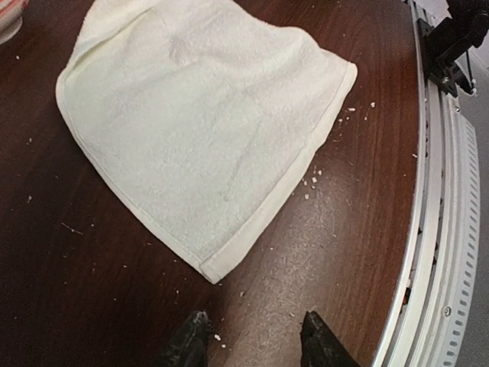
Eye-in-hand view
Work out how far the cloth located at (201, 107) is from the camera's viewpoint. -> 0.183 metres
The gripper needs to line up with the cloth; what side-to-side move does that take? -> 0.039 metres to the left
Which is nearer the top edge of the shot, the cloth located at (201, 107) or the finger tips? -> the cloth located at (201, 107)
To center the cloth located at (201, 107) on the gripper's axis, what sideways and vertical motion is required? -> 0.039 metres to the left; 0.068 metres up
